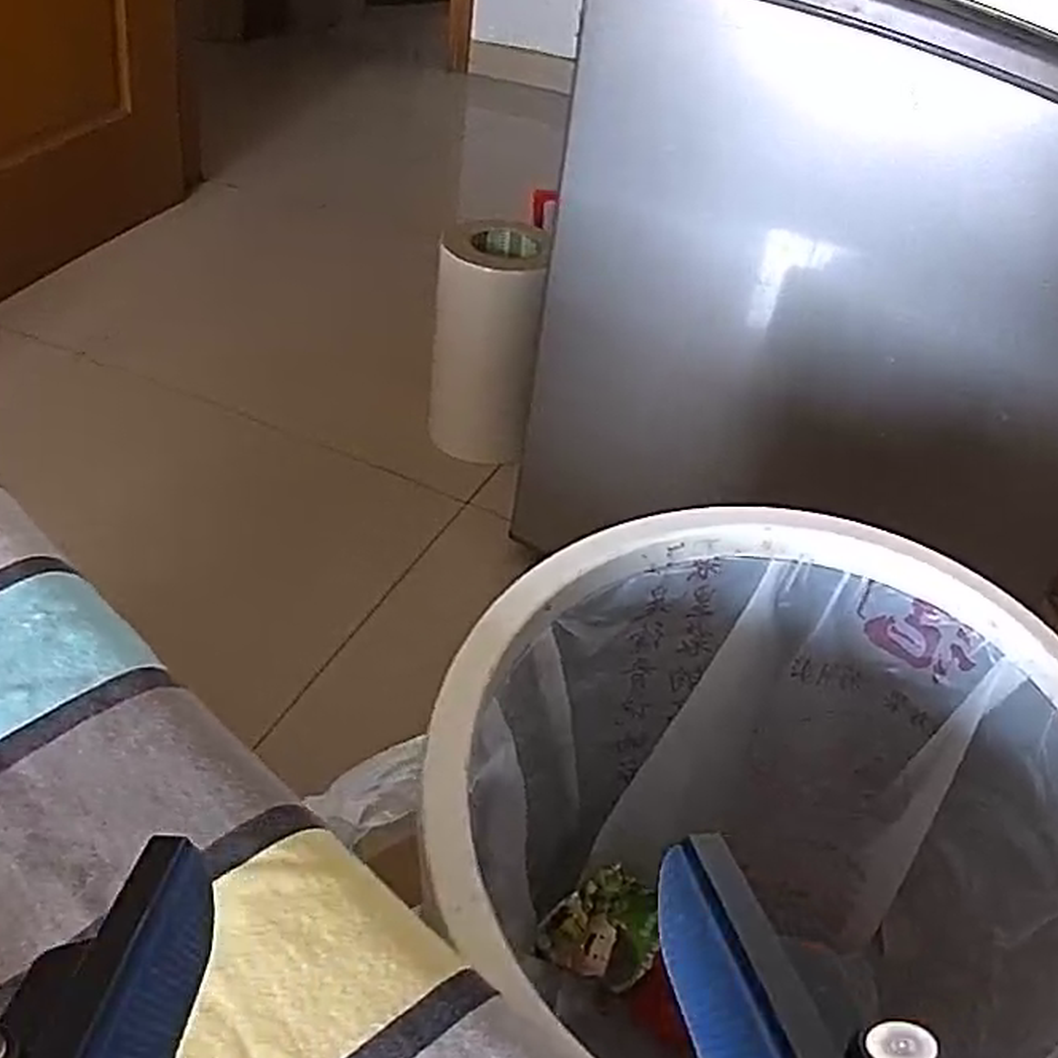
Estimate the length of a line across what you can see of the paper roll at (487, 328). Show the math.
Real size ~ 27.4 cm
Opposite edges: (476, 462), (496, 221)
Size in pixels = sqrt((496 - 476)**2 + (462 - 221)**2) = 242 px
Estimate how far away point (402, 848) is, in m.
0.32
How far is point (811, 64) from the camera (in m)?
0.54
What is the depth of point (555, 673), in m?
0.33
